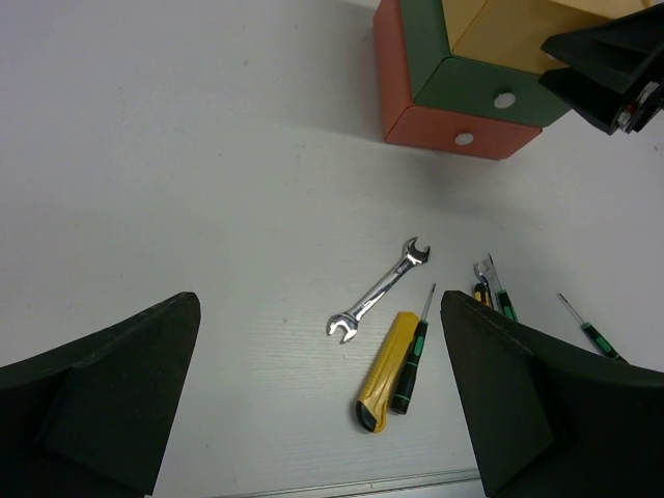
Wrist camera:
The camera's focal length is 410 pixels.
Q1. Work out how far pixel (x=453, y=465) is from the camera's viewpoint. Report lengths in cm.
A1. 39.3 centimetres

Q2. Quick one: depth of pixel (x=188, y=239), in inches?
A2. 15.1 inches

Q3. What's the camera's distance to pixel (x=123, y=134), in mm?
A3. 398 millimetres

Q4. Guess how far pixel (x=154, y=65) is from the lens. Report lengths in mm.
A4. 432 millimetres

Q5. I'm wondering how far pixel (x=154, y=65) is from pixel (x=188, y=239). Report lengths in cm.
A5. 20.2 centimetres

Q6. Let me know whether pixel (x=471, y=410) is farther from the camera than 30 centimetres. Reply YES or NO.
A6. NO

